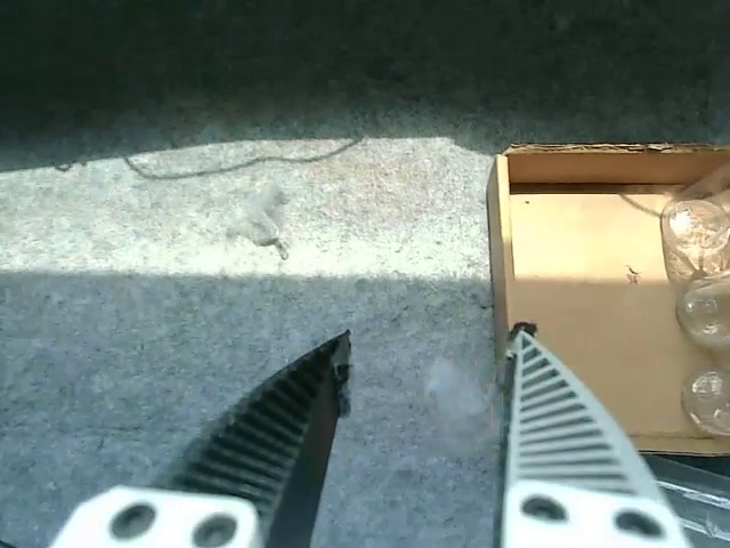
Quick one: depth of the spot at column 420, row 95?

roughly 12.8 inches

Between the spot at column 338, row 359 and the spot at column 243, row 281, which is nearer the lens?

the spot at column 338, row 359

What's the camera depth reading for the box wall at column 500, row 239?

roughly 10.9 inches

Camera distance of the spot at column 164, row 416?

roughly 11.7 inches

Check: the spot at column 3, row 460 nearer than 20 inches to camera? Write 1 for yes and 0 for no.

1

Distance between the spot at column 3, row 460 and the box wall at column 500, row 239 please

roughly 12.2 inches

